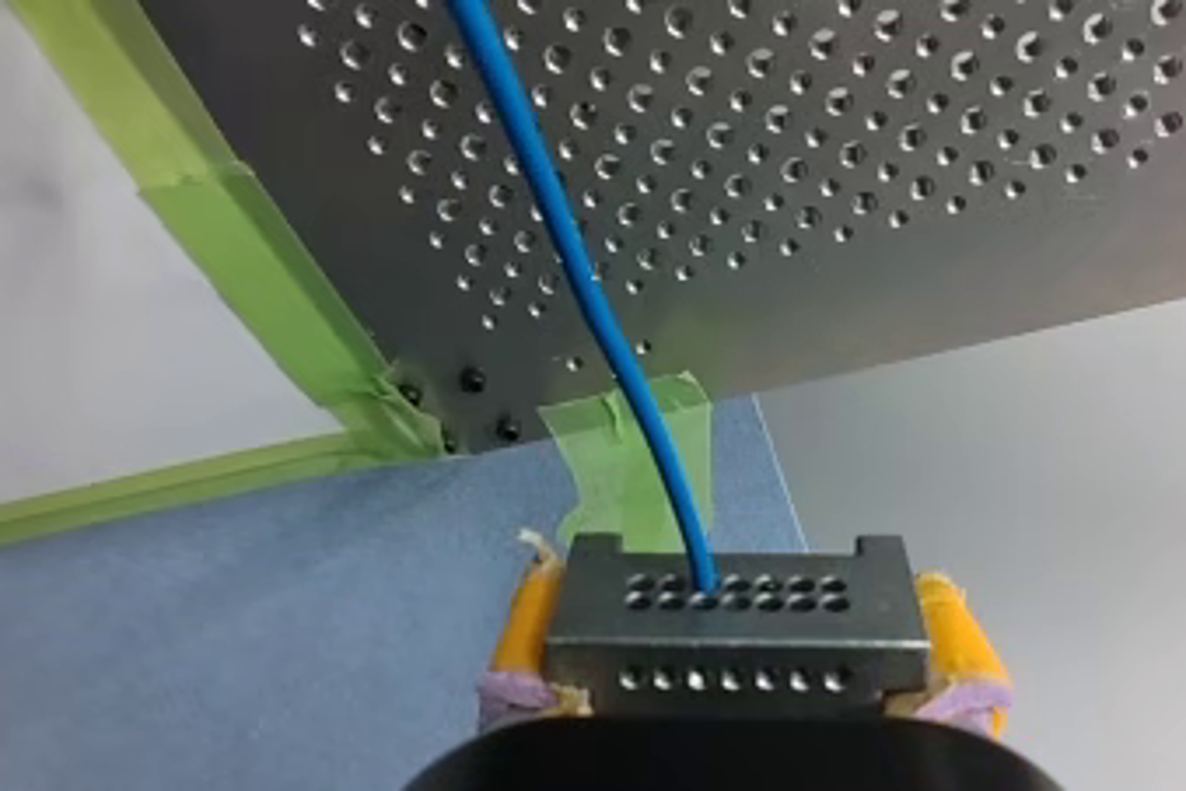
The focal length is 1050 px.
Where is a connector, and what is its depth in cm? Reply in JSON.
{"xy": [732, 631], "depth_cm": 11.1}
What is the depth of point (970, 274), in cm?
39.2
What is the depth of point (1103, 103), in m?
0.340
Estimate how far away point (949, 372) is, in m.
0.902
